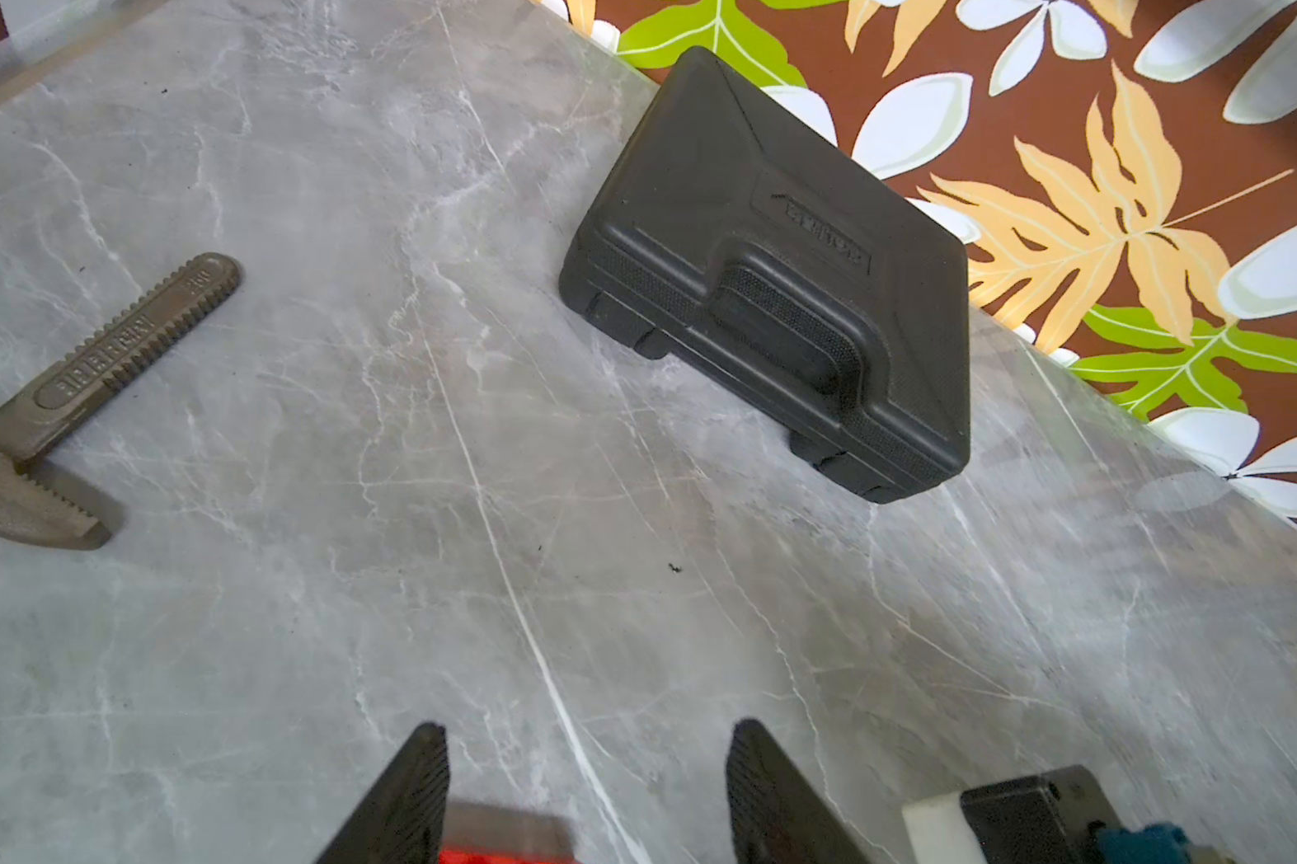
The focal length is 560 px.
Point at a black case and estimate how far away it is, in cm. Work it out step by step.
Position in the image: (748, 259)
Edge pixels: (615, 165), (968, 393)
Span in pixels = sqrt((968 - 615)**2 + (393 - 165)**2) = 420 px
Actual span ~ 22.4 cm
Distance from the camera = focal length * actual span / span in pixels = 560 * 22.4 / 420 = 29.9 cm
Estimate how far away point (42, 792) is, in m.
0.164
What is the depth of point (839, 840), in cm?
6.8
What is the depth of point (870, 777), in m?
0.268
